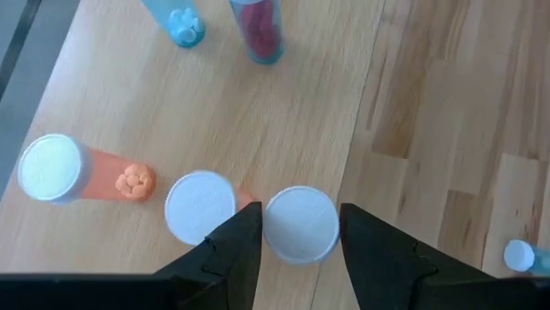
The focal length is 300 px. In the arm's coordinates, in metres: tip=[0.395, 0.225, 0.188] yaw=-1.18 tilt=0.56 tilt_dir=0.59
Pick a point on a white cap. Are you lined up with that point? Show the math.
White cap: pixel (300, 216)
Going straight down, the gripper lands at: (306, 217)
Gap right in the picture: about -0.002 m
Gap up in the picture: about 0.000 m
Picture right, in the arm's axes = (cos(yaw), sin(yaw)) = (cos(-1.18), sin(-1.18)) = (0.381, -0.925)
Picture up, in the arm's axes = (-sin(yaw), cos(yaw)) = (0.925, 0.381)
Move = gap right * picture right + gap up * picture up = -0.002 * (0.381, -0.925) + 0.000 * (0.925, 0.381) = (-0.001, 0.002) m
Goal = tip + move = (0.395, 0.225) + (-0.001, 0.002) = (0.394, 0.227) m
Length of the move = sqrt((-0.001)^2 + 0.002^2) = 0.002 m
Lined up (within 0.02 m)? 0.002 < 0.02, so yes
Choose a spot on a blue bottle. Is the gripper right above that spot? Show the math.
Blue bottle: pixel (175, 14)
Going straight down, the gripper lands at: (306, 217)
Gap right in the picture: about -0.071 m
Gap up in the picture: about 0.110 m
Picture right, in the arm's axes = (cos(yaw), sin(yaw)) = (cos(-1.18), sin(-1.18)) = (0.381, -0.925)
Picture up, in the arm's axes = (-sin(yaw), cos(yaw)) = (0.925, 0.381)
Move = gap right * picture right + gap up * picture up = -0.071 * (0.381, -0.925) + 0.110 * (0.925, 0.381) = (0.075, 0.108) m
Goal = tip + move = (0.395, 0.225) + (0.075, 0.108) = (0.470, 0.333) m
Length of the move = sqrt(0.075^2 + 0.108^2) = 0.131 m
Lined up (within 0.02 m)? 0.131 >= 0.02, so no
